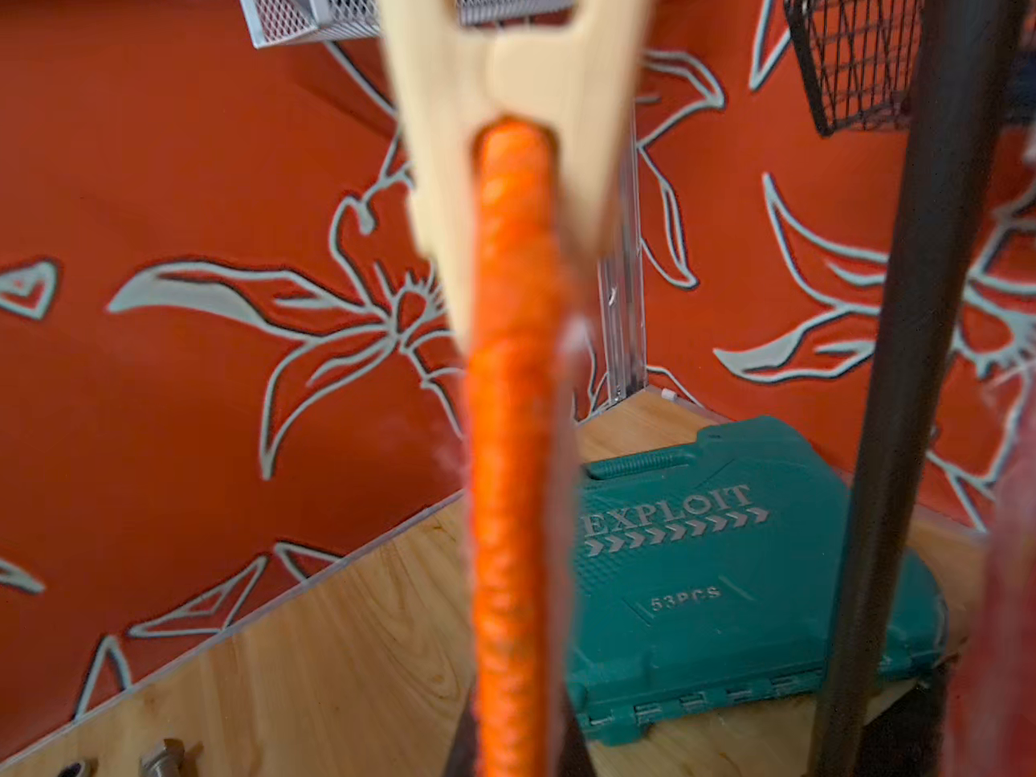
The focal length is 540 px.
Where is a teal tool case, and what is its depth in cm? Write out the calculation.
Pixel: (712, 521)
Edges: (700, 711), (716, 425)
Apparent size = √((716 - 700)² + (711 - 425)²) = 286 px
Actual size ≈ 19.8 cm
Depth = focal length × actual size / apparent size = 540 × 19.8 / 286 = 37.4 cm
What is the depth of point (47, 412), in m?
0.362
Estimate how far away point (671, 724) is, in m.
0.301
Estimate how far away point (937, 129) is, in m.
0.115
